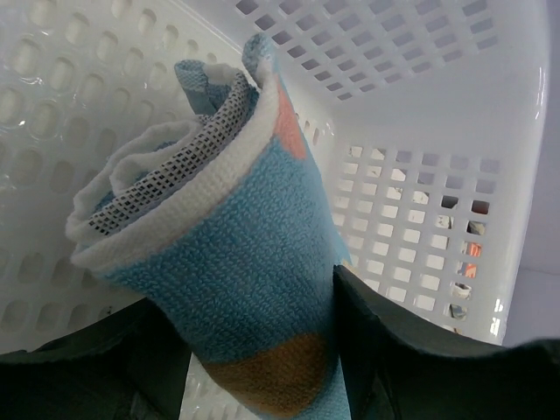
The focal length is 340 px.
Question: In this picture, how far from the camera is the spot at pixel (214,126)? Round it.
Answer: Depth: 8 centimeters.

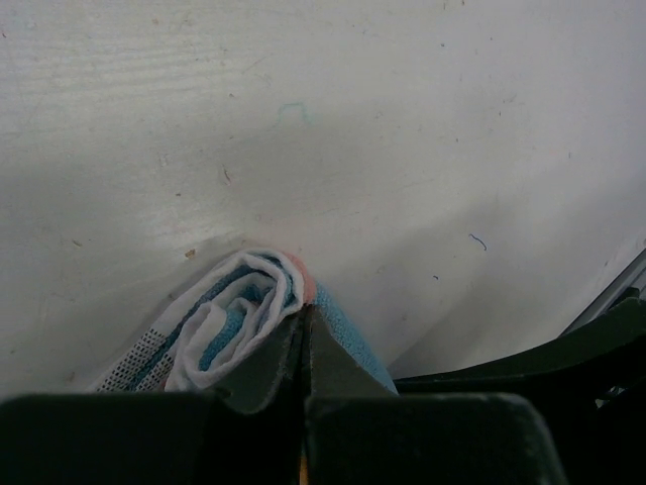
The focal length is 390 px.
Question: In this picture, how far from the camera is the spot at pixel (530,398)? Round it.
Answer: Depth: 16 centimeters.

